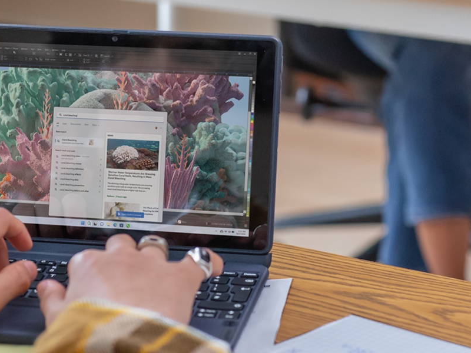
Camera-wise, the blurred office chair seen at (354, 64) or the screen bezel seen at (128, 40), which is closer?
the screen bezel
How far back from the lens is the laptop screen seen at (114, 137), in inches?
approx. 28.1 in
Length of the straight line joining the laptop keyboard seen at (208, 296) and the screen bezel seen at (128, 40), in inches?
approx. 8.3 in
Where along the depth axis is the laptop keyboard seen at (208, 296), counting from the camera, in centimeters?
approx. 66.0 cm
